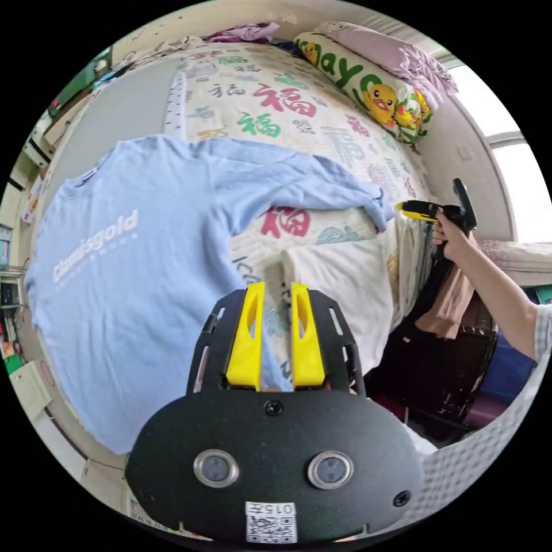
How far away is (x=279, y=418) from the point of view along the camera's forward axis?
0.043m

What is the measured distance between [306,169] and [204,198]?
0.838 feet

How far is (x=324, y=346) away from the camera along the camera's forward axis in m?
0.074

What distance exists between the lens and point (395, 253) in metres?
0.461

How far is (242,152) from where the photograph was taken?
0.298 m

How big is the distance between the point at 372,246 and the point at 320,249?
16.0 cm

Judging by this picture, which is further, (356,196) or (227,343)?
(356,196)

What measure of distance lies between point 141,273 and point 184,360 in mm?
179

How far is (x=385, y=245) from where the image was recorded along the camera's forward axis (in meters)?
0.441

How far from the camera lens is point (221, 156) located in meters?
0.283

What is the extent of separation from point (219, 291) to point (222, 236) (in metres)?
0.100

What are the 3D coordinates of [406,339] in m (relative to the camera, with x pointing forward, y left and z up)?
(0.478, -0.488, -0.219)

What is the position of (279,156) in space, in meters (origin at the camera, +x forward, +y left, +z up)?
(0.326, -0.003, 0.307)

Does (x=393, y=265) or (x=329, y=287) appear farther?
(x=393, y=265)

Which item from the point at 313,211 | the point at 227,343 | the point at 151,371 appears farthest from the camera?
the point at 313,211

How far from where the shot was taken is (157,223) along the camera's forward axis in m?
0.244

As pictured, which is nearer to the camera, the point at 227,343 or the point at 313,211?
the point at 227,343

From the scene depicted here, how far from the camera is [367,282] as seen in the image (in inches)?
13.79

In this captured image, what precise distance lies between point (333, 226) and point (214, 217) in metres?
0.275

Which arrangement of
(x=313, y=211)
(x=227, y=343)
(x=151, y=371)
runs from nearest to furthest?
(x=227, y=343)
(x=151, y=371)
(x=313, y=211)

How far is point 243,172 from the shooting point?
299mm

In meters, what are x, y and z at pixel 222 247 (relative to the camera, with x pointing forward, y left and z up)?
(0.269, 0.096, 0.060)

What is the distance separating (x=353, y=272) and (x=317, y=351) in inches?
12.12
